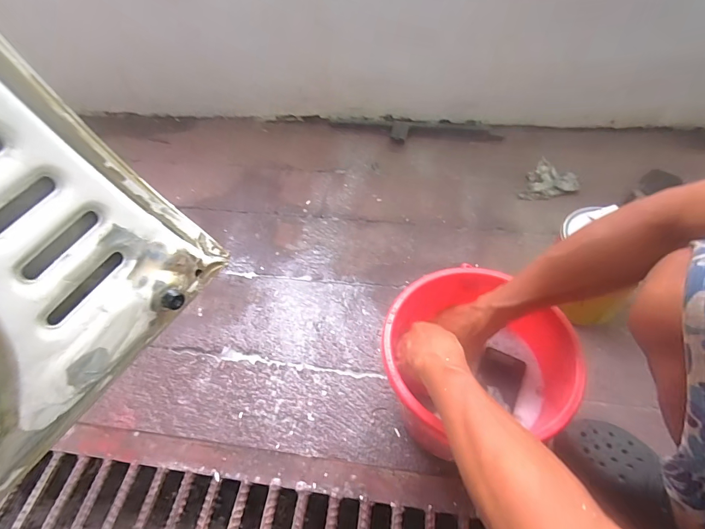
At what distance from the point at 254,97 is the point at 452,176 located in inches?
28.56

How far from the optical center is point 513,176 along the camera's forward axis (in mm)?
1048

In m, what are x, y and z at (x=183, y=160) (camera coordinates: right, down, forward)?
(-0.530, -0.326, 1.157)

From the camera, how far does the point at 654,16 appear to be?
1.02 metres

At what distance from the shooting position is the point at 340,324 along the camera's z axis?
2.476 feet

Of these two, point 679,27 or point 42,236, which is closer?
point 42,236

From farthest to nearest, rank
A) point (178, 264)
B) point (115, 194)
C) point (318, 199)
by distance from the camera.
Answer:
point (318, 199) > point (178, 264) > point (115, 194)

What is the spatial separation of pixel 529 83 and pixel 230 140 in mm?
941

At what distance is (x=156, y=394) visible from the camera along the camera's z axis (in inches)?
27.19

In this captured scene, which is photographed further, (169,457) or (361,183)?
(361,183)

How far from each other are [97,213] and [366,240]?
700 millimetres

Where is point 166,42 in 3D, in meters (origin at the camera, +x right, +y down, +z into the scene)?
(-0.553, -0.659, 1.097)

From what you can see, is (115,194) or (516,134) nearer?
(115,194)

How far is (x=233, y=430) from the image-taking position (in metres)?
0.64

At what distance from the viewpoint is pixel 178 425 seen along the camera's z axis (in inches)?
25.59

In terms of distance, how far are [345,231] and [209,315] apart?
0.37 meters

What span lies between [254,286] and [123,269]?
577mm

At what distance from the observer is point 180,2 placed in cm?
100.8

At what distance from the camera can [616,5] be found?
3.492 ft

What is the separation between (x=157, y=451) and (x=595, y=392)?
0.77 metres

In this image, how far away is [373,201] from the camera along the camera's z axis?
99.9 cm

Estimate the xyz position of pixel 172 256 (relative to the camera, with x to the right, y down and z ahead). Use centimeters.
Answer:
(-13.7, -0.6, 28.3)

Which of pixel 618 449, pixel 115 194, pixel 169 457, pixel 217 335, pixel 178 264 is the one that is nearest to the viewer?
pixel 115 194
